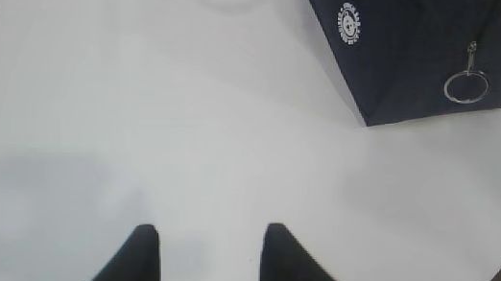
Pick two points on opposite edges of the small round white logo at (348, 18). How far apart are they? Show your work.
Real span ≈ 3.2 cm
Edge pixels: (348, 3), (348, 44)
Span in pixels = 44 - 3 = 41 px
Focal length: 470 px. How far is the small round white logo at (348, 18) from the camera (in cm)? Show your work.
Depth = focal length · real span / span in pixels = 470 · 3.2 / 41 = 36.7 cm
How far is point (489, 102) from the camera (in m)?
0.357
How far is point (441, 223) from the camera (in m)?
0.335
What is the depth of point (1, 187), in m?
0.399
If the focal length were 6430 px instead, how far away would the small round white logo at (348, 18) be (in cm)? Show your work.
Depth = focal length · real span / span in pixels = 6430 · 3.2 / 41 = 501.9 cm
